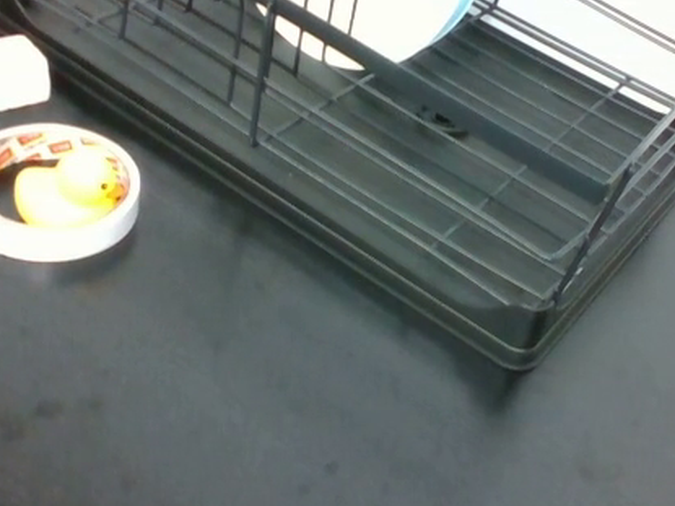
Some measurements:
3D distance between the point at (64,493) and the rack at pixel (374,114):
344 millimetres
